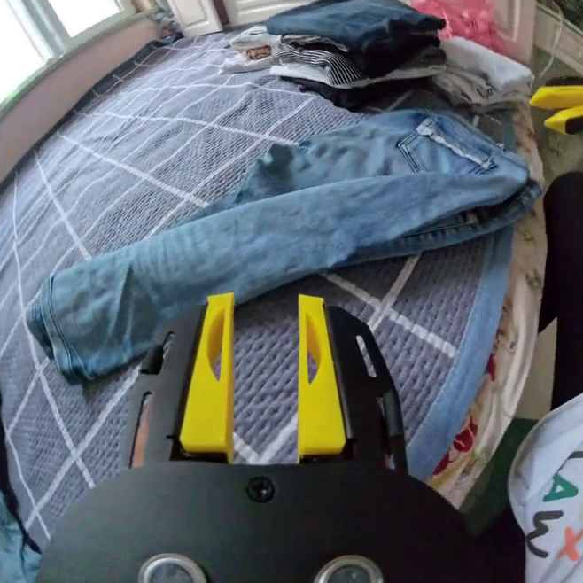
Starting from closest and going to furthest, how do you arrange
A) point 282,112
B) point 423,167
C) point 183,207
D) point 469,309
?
point 469,309, point 423,167, point 183,207, point 282,112

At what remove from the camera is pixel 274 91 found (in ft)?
1.545

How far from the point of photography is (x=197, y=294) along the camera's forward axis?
246mm

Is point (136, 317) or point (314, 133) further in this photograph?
point (314, 133)

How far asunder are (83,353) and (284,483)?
0.307 meters

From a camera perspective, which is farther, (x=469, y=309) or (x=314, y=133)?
(x=314, y=133)

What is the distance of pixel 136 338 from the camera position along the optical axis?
239mm

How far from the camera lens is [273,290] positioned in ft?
0.830

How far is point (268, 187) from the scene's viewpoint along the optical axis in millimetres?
302

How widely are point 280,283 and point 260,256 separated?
1.34 inches

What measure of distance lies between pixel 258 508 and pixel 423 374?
0.196 meters

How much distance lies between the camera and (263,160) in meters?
0.315

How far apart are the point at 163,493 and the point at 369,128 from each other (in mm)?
439

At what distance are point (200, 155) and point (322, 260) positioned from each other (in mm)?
327

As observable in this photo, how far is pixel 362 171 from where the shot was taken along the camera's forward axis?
0.286m

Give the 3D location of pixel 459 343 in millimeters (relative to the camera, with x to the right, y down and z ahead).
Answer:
(155, 46, 198)

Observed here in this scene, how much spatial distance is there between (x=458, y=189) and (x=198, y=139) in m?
0.458

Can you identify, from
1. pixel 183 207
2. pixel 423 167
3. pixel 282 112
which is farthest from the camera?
pixel 282 112

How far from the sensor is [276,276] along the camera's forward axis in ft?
0.782

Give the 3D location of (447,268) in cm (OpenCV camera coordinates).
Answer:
(16.4, -2.4, 23.5)

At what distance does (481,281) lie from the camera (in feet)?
0.728

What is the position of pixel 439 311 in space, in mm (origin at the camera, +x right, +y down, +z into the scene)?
(141, 18, 217)
